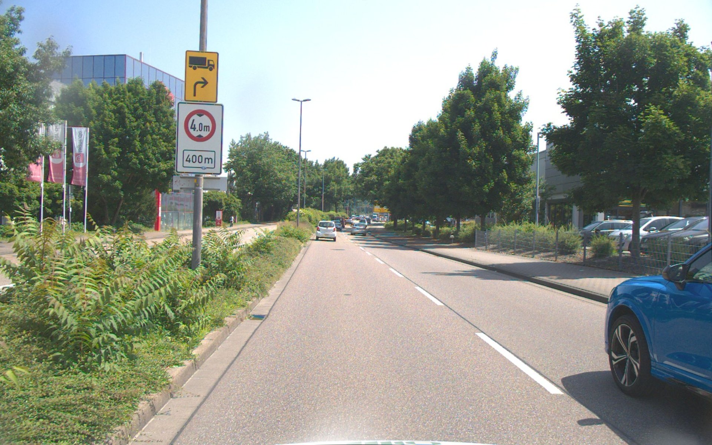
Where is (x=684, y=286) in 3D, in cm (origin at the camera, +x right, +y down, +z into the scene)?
(270, 54, 500)

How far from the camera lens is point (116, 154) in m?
44.8

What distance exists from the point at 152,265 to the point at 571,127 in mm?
17140

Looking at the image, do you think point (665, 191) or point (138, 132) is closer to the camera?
point (665, 191)

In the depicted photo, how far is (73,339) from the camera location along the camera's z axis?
4212mm

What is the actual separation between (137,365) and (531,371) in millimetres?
3897

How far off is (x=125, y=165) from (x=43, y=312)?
44.7 meters

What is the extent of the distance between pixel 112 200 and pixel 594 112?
144 feet

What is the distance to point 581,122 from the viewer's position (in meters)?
19.8

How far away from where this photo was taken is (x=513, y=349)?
7.39 metres

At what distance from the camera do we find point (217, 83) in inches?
435

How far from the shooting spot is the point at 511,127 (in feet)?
123

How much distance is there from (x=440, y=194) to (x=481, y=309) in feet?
95.1

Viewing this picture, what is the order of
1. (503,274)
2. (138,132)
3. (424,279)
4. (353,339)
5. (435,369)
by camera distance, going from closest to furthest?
(435,369), (353,339), (424,279), (503,274), (138,132)

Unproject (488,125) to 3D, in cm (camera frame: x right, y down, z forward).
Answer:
(792, -558, 3758)

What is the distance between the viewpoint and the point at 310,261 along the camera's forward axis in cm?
2249

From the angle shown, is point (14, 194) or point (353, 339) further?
point (14, 194)

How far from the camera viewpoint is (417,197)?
153 feet

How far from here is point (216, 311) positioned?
26.7 feet

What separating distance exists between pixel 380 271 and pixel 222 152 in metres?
9.09

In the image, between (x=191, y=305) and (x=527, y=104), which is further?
(x=527, y=104)

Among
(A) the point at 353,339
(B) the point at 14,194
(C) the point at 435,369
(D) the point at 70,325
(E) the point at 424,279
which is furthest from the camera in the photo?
(B) the point at 14,194

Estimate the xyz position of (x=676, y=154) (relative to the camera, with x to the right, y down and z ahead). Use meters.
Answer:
(9.57, -1.88, 18.24)
